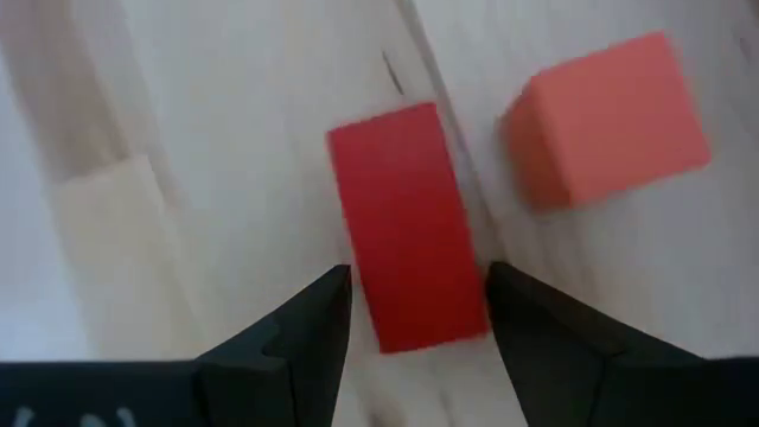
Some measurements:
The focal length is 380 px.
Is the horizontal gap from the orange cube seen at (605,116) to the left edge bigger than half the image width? Yes.
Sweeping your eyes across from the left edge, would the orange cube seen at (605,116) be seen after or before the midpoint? After.
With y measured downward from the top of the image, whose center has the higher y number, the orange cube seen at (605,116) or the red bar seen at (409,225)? The red bar.
